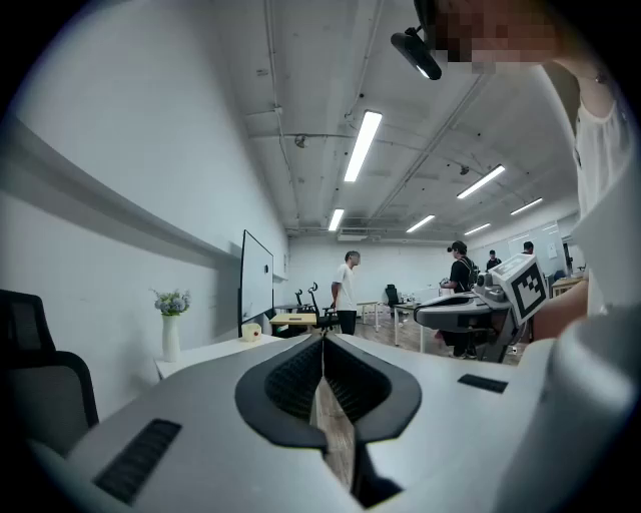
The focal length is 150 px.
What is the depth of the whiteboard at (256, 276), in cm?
178.2
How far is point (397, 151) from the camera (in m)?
2.240
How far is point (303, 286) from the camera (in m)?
5.018
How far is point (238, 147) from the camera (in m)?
1.401
